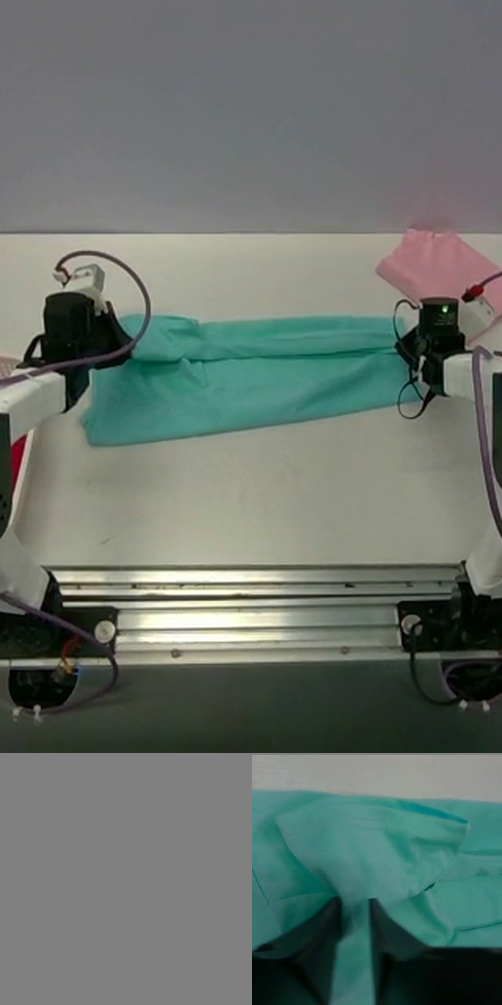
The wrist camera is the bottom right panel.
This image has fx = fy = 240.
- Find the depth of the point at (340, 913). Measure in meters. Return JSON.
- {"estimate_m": 0.157}
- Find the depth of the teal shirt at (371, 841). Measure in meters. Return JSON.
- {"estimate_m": 0.181}
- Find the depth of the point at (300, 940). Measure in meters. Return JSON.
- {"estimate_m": 0.081}
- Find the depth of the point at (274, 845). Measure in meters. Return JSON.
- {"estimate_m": 0.183}
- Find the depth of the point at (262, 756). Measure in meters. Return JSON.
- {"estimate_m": 0.198}
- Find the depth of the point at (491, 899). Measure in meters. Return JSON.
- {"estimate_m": 0.273}
